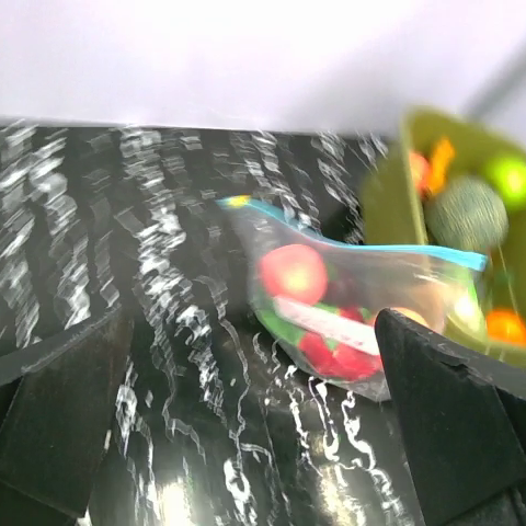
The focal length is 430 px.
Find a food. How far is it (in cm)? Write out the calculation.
Location: (466, 218)
Edge pixels: (444, 190), (492, 248)
Span in pixels = √((492 − 444)² + (248 − 190)²) = 75 px
True span ≈ 11.4 cm
Depth = focal length × true span / span in pixels = 430 × 11.4 / 75 = 65.4 cm
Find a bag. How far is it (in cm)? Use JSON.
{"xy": [319, 290], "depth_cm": 47.9}
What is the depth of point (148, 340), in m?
0.514
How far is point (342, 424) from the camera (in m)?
0.548
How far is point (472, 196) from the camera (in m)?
0.625
